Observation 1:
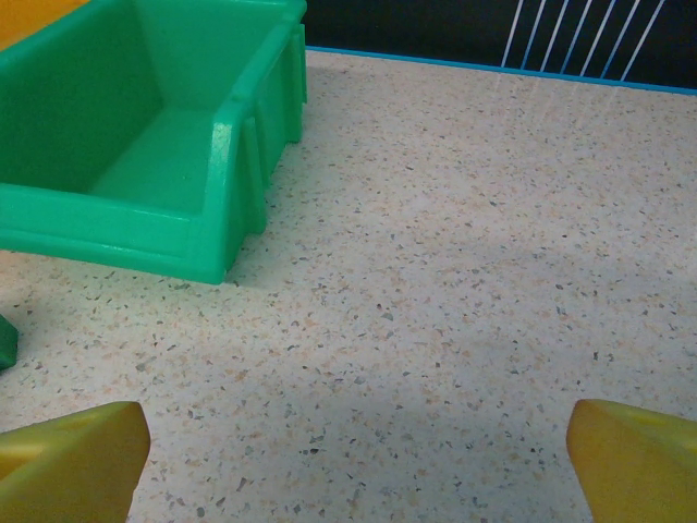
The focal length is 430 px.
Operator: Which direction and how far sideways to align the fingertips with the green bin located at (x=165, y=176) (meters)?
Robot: The left/right displacement of the green bin located at (x=165, y=176) relative to the tool tip is 0.116 m to the left.
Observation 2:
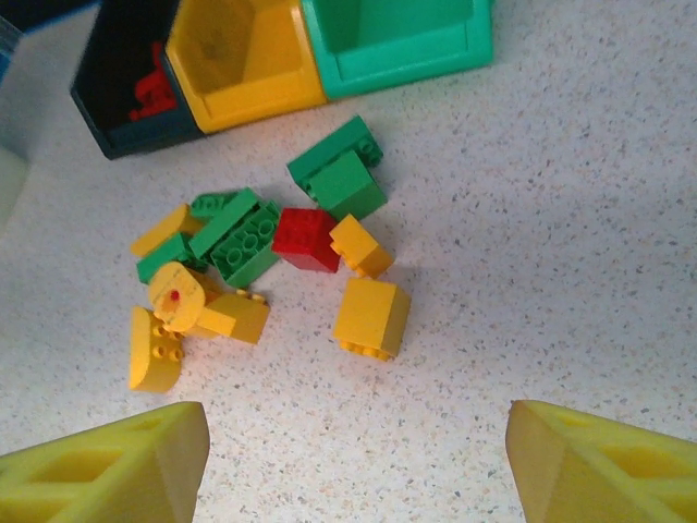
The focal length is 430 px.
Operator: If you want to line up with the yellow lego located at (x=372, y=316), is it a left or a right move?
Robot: To grasp the yellow lego located at (x=372, y=316), the jaws have to slide right.
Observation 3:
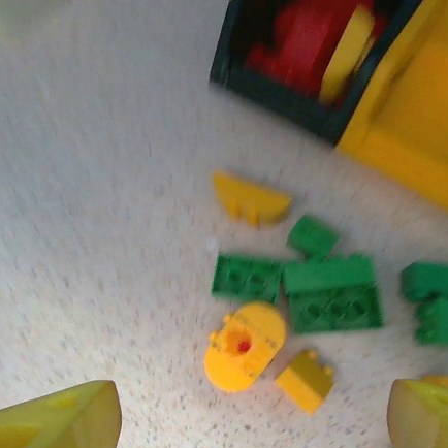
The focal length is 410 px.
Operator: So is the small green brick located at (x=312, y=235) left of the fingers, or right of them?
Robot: For alignment with the small green brick located at (x=312, y=235), the direction of travel is right.
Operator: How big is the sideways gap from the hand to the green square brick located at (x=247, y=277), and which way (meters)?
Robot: Measured sideways from the fingers, the position of the green square brick located at (x=247, y=277) is 0.003 m to the left.
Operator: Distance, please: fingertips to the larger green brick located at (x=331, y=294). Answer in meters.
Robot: The distance from the fingertips to the larger green brick located at (x=331, y=294) is 0.206 m.
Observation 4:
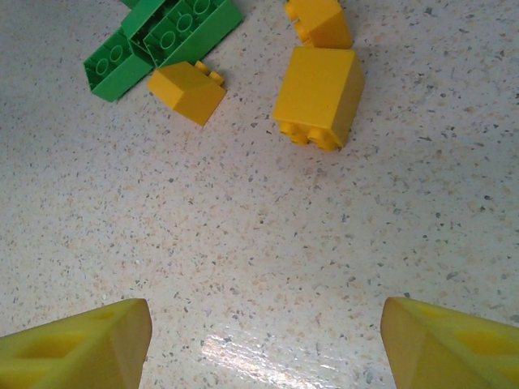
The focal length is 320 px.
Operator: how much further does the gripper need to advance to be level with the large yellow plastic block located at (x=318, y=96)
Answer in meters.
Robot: The along-axis distance from the fingertips to the large yellow plastic block located at (x=318, y=96) works out to 0.086 m.
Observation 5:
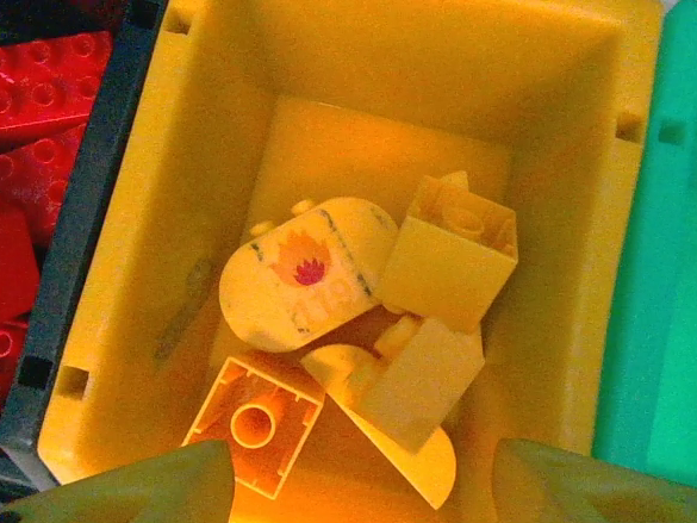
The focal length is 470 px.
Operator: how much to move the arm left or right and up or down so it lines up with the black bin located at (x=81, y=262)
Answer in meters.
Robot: Pointing the fingers straight at the black bin located at (x=81, y=262) calls for a shift of 0.065 m to the left and 0.031 m up.
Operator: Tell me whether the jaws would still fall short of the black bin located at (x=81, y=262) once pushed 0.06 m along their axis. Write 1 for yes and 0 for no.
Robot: 0
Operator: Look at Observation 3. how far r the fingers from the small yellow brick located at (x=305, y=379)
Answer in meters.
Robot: The small yellow brick located at (x=305, y=379) sits 0.183 m from the gripper's fingertips.
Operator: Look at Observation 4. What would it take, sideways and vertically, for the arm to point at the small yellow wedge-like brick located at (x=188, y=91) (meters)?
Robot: The planar move that aligns the end effector with the small yellow wedge-like brick located at (x=188, y=91) is 0.045 m to the left and 0.046 m up.
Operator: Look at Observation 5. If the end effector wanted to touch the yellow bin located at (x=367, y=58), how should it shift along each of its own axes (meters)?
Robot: Your fingertips get to the yellow bin located at (x=367, y=58) if you move the hand 0.002 m to the right, 0.073 m up and 0.099 m forward.
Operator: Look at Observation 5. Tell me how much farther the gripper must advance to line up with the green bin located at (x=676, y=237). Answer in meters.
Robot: The axial distance from the jaws to the green bin located at (x=676, y=237) is 0.035 m.
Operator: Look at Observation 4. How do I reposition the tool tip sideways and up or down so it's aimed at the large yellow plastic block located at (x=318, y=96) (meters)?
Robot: The alignment correction needed for the large yellow plastic block located at (x=318, y=96) in the gripper frame is 0.025 m to the right and 0.049 m up.
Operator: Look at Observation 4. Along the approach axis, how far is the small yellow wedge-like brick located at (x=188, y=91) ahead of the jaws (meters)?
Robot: In the gripper's forward direction, the gap from the tips to the small yellow wedge-like brick located at (x=188, y=91) measures 0.129 m.
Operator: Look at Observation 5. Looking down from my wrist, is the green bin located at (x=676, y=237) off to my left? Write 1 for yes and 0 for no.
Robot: 0
